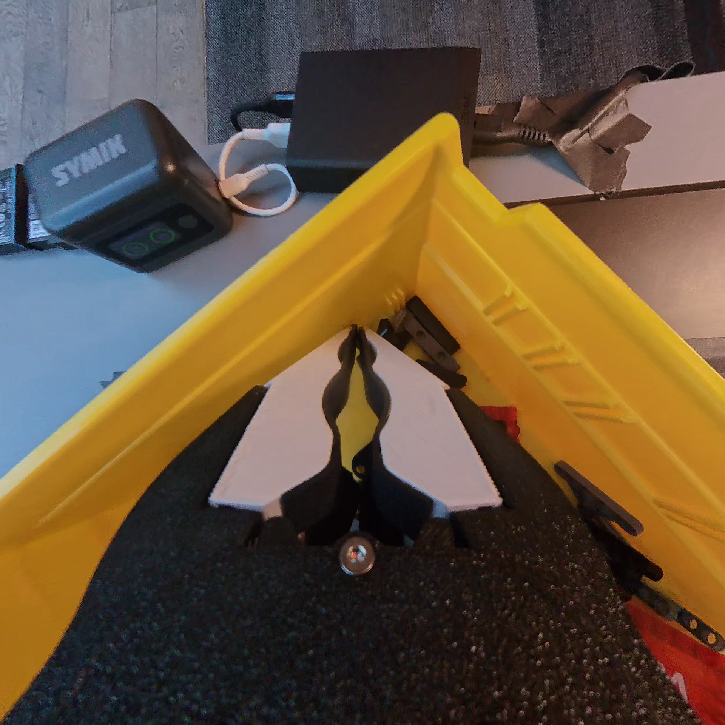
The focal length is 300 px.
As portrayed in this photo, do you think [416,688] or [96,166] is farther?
[96,166]

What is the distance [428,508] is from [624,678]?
0.034 meters

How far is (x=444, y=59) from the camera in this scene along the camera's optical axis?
16.1cm

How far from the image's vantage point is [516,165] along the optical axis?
0.180m

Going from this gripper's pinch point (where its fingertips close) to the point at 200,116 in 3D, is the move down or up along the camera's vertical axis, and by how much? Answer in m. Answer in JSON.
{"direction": "up", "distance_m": 0.763}

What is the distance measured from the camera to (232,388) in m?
0.115

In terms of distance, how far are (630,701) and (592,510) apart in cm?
13.7

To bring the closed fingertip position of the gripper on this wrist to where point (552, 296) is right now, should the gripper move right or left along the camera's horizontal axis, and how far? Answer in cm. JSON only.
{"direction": "right", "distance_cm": 5.3}

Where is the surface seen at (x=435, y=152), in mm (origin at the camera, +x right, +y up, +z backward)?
(19, 54, -79)

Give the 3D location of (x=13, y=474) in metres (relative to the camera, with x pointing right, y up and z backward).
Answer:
(-0.095, -0.030, -0.083)

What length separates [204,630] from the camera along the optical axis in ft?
0.143

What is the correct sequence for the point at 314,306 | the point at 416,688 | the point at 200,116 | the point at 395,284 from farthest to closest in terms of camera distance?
the point at 200,116 > the point at 395,284 > the point at 314,306 > the point at 416,688

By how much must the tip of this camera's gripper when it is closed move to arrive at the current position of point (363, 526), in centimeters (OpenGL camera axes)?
(0.1, -9.7, -0.1)

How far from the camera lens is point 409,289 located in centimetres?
15.6

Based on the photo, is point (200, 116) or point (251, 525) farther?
point (200, 116)

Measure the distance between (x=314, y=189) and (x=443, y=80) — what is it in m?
0.088

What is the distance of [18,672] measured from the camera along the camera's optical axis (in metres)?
0.097

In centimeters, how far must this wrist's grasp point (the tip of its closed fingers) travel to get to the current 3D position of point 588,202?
15.1

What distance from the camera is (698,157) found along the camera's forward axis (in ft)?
0.550

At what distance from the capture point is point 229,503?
6.4cm

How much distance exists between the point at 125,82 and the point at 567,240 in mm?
1532

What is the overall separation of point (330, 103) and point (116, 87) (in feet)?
4.544

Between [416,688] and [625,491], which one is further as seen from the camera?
[625,491]

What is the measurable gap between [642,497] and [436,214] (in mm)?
128

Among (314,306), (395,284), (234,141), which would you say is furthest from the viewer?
(234,141)

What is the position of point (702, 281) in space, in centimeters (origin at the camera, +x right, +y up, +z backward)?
(18.2, 4.4, -16.3)

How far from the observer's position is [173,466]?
0.233 feet
